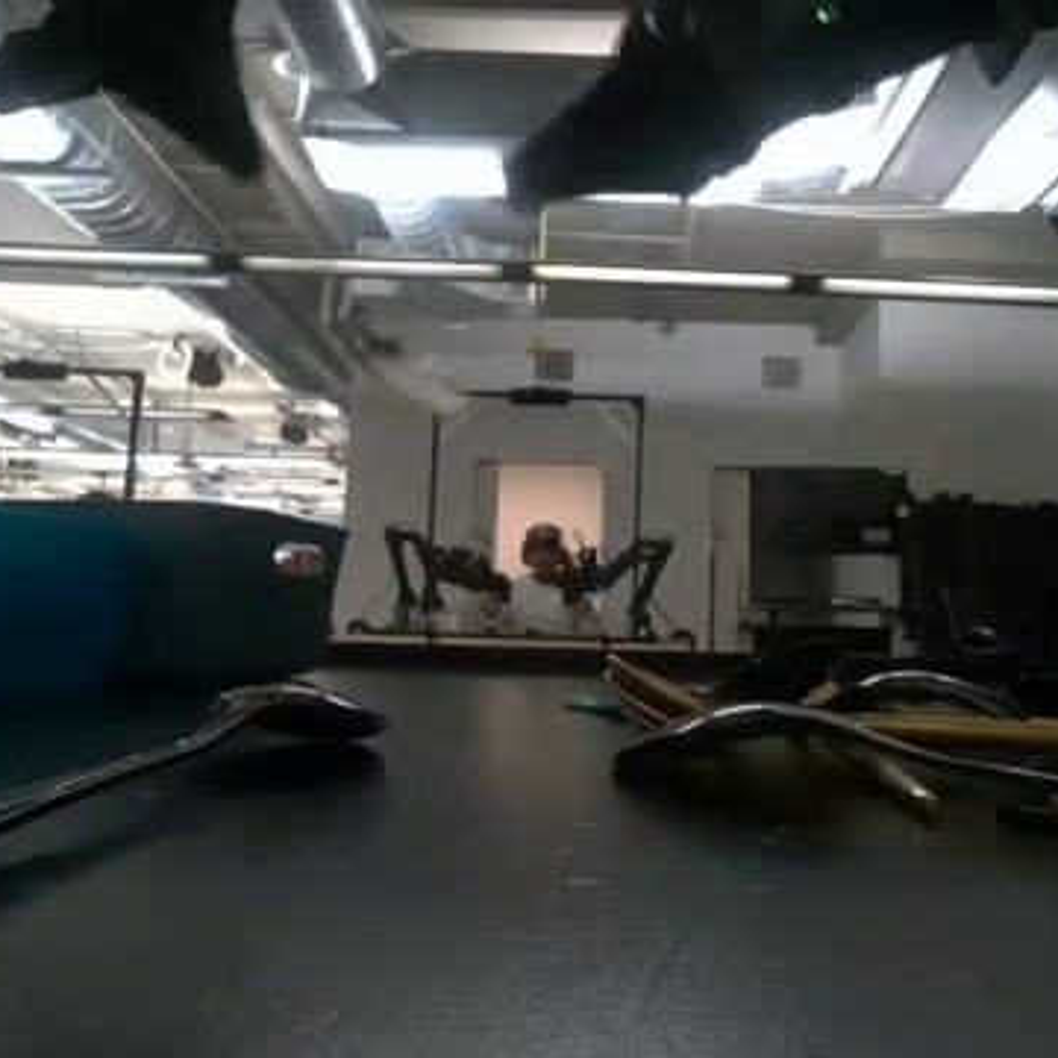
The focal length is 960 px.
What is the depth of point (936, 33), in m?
0.380
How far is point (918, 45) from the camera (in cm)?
38.2
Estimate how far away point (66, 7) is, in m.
0.386
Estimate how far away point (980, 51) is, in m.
0.402
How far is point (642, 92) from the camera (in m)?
0.370
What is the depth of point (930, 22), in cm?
37.5
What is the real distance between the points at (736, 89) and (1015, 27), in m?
0.144
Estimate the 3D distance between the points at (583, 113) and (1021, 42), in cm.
17.4
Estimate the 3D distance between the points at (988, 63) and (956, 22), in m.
0.030
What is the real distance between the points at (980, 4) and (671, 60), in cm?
13.1
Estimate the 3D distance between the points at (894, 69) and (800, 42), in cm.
4.8
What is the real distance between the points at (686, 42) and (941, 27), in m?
0.111
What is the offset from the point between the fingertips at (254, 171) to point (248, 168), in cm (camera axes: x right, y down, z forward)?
0.0, 0.1, -0.7
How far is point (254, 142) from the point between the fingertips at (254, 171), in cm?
1.2
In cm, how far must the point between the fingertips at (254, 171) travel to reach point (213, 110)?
3.1
